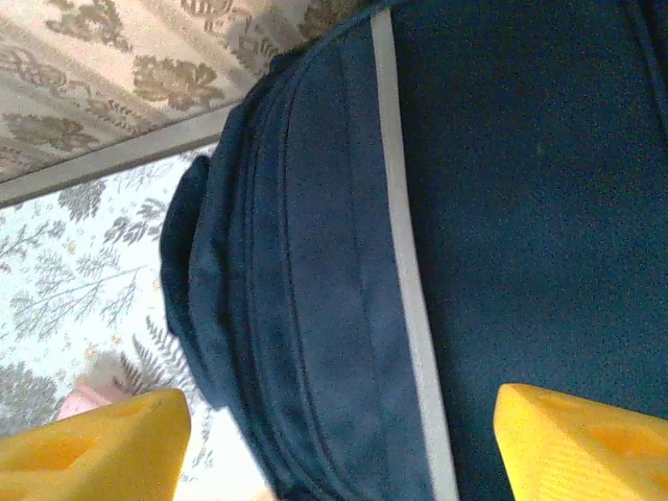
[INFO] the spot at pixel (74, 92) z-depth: 0.304 m.
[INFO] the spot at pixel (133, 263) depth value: 0.330 m.
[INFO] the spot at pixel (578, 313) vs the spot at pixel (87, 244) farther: The spot at pixel (87, 244).
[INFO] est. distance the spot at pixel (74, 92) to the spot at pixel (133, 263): 0.136 m.
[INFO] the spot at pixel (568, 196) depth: 0.155 m.
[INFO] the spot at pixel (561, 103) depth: 0.157 m.
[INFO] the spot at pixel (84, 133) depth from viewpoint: 0.361 m.
